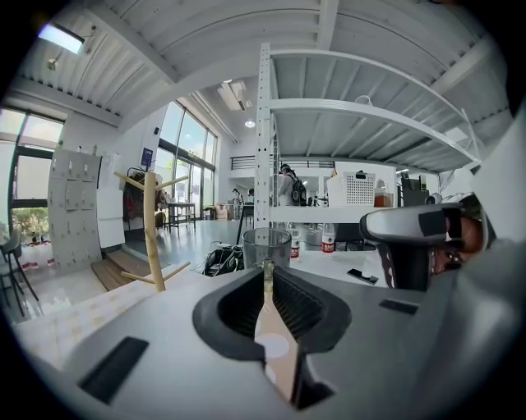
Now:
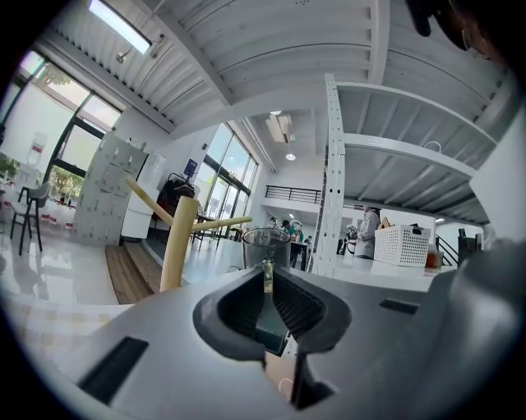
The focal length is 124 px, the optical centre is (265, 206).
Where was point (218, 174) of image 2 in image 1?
[176, 156]
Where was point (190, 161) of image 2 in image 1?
[144, 150]
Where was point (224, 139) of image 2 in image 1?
[176, 118]
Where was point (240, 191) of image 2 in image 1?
[204, 169]
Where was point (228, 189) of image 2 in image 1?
[191, 169]
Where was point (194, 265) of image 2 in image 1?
[178, 252]
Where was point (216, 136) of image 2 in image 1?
[167, 117]
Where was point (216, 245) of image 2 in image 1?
[194, 228]
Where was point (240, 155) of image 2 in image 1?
[196, 131]
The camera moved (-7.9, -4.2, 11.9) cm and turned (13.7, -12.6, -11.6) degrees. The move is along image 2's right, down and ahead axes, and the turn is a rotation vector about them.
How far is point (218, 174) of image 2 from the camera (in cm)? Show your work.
Match in image 1: (176, 156)
Lens distortion: too large to triangulate
Depth ≈ 438.1 cm
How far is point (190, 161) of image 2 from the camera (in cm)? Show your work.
Match in image 1: (144, 150)
Lens distortion: too large to triangulate
Depth ≈ 298.3 cm
